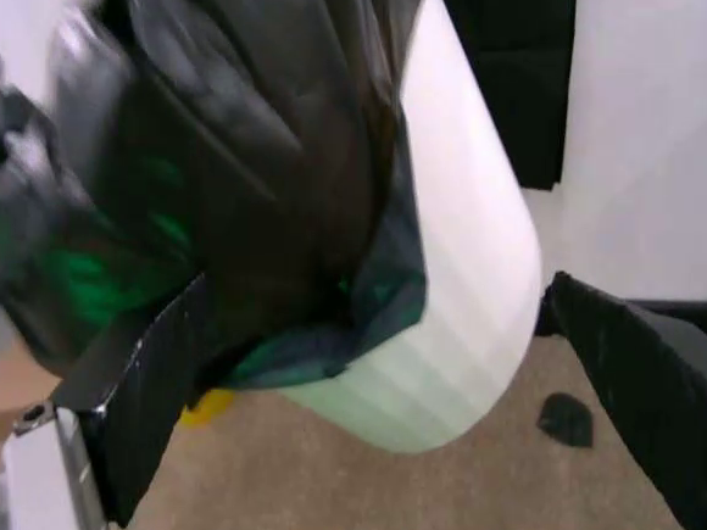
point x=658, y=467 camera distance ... 0.083 m
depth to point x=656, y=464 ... 0.083 m
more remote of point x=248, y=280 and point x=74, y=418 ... Point x=248, y=280
